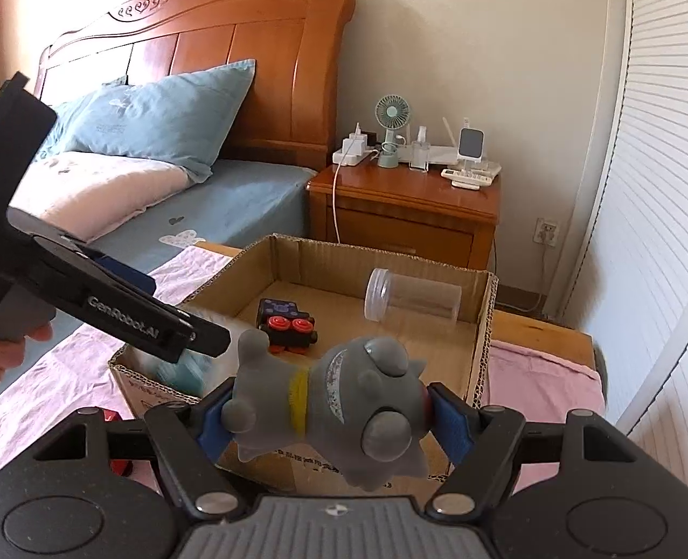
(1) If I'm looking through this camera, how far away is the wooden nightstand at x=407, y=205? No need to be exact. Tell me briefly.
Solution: The camera is 36 in from the wooden nightstand at x=407, y=205.
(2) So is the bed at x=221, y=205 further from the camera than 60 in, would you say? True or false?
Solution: false
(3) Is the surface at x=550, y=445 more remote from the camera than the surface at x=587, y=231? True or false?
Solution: false
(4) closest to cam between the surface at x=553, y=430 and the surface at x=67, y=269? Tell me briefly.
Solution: It looks like the surface at x=553, y=430 is nearer.
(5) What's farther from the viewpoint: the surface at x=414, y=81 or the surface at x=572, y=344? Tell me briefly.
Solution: It's the surface at x=414, y=81.
